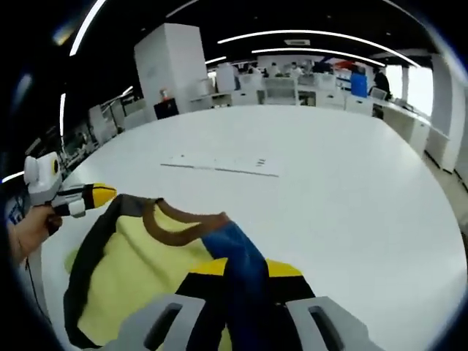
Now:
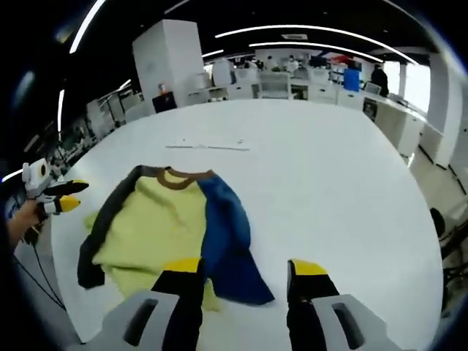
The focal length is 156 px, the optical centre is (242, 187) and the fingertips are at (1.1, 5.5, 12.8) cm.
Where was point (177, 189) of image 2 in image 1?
[172, 244]
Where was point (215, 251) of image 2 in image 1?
out of view
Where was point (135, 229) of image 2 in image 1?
[118, 299]
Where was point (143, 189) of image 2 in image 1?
[126, 236]
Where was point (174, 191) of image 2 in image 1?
[167, 248]
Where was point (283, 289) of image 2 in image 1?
out of view
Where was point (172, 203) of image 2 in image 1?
[164, 271]
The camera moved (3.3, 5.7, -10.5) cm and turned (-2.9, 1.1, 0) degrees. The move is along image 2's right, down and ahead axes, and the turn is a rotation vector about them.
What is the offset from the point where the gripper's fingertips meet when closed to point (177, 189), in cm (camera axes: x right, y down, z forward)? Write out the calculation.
Match in image 1: (172, 244)
Lens distortion: too large to triangulate
Estimated depth ~ 27.4 cm
Right of the camera ~ -12.2 cm
Down from the camera ~ 0.2 cm
Offset = (right, down, depth) - fingertips = (-12.2, 0.2, 27.4) - (1.1, 5.5, 12.8) = (-13.3, -5.3, 14.6) cm
Would the fingertips close on that exact spot? no
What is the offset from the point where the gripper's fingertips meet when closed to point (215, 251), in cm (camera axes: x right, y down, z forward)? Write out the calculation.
Match in image 1: out of view, so can't triangulate
Estimated depth ~ 15.9 cm
Right of the camera ~ -2.9 cm
Down from the camera ~ 7.1 cm
Offset = (right, down, depth) - fingertips = (-2.9, 7.1, 15.9) - (1.1, 5.5, 12.8) = (-4.0, 1.6, 3.1) cm
Would the fingertips close on that exact spot? no
